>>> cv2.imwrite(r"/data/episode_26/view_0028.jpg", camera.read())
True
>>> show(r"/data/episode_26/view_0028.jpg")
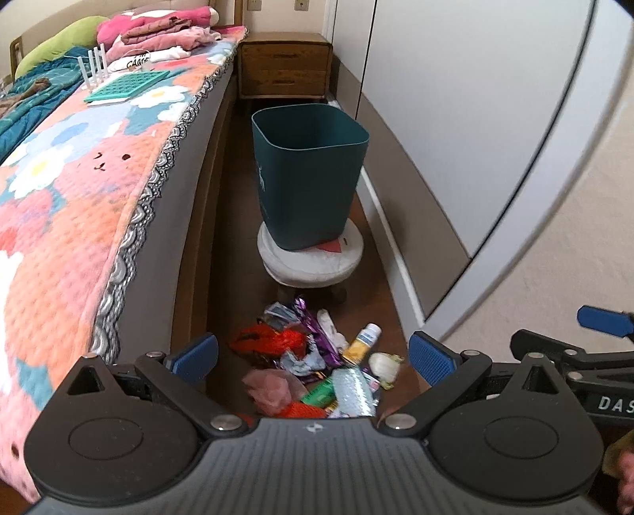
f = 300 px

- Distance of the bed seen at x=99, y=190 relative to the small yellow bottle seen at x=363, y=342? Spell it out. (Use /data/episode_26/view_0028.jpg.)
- sixty-six centimetres
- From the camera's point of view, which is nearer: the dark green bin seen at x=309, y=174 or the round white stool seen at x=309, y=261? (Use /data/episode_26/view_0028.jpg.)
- the dark green bin
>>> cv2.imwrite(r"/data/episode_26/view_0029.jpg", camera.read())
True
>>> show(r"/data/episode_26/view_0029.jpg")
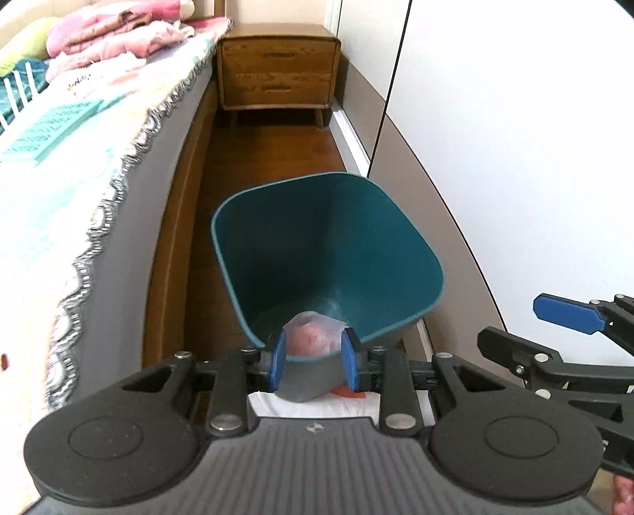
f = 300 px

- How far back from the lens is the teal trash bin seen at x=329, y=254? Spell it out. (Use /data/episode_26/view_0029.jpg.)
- forty-nine centimetres
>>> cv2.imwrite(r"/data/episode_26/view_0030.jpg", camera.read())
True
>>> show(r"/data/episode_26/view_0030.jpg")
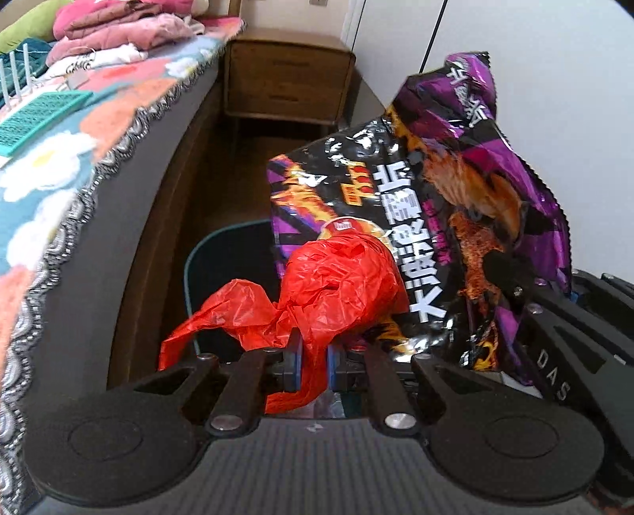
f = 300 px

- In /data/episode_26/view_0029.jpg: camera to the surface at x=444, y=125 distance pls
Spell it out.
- forty-nine centimetres
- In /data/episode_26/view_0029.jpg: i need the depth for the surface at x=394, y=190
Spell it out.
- seventy-six centimetres
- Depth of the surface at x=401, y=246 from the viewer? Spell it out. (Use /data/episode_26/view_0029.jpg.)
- thirty-seven centimetres
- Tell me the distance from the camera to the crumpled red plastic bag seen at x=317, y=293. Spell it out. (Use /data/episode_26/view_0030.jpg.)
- fourteen centimetres
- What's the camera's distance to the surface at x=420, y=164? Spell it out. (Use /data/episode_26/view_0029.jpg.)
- sixty-one centimetres
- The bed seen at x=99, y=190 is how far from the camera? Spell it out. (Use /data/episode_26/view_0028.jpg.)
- thirty-six centimetres
